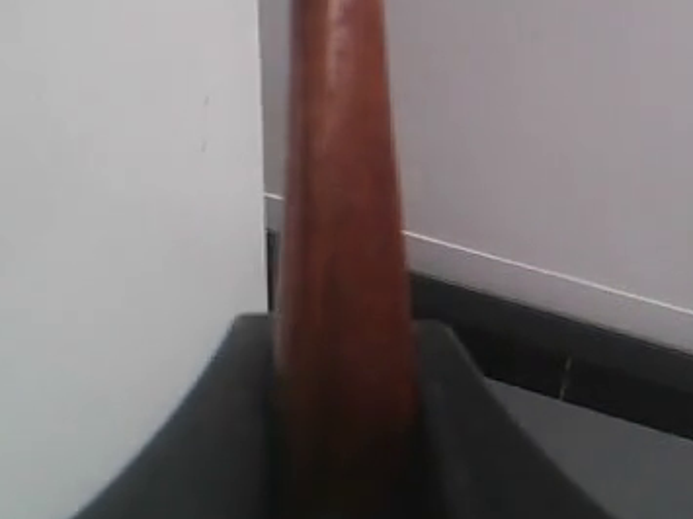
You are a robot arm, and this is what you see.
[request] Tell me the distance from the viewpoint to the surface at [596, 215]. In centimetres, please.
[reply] around 97.5 centimetres
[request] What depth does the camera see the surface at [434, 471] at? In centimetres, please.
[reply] around 8.9 centimetres
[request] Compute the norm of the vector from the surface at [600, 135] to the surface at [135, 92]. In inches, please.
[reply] around 24.0 inches
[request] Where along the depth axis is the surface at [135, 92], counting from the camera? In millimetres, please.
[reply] around 405 millimetres
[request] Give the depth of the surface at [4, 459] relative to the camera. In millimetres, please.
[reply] around 377 millimetres
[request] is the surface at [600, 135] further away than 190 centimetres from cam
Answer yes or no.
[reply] no
